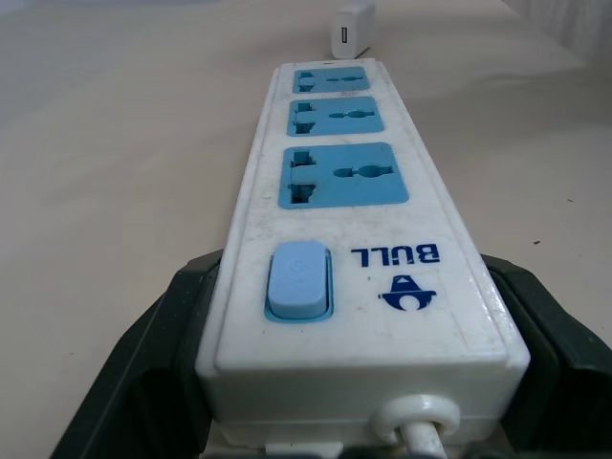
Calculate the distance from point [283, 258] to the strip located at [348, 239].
16mm
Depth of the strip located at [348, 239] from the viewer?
79mm
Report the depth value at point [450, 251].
73mm
